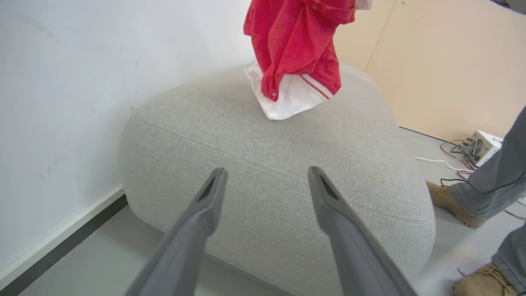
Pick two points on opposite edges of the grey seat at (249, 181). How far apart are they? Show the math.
Actual size ≈ 52.4 cm
Opposite edges: (122, 181), (424, 183)
Size in the image = √((424 − 122)² + (183 − 181)²) = 302 px
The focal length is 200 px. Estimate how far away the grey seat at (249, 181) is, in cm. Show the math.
Depth = focal length × actual size ÷ size in the image = 200 × 52.4 ÷ 302 = 34.7 cm
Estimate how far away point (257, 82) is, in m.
0.36
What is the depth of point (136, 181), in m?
0.35
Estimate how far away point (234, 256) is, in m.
0.36
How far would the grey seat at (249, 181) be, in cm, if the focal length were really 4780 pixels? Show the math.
Depth = focal length × actual size ÷ size in the image = 4780 × 52.4 ÷ 302 = 829.4 cm
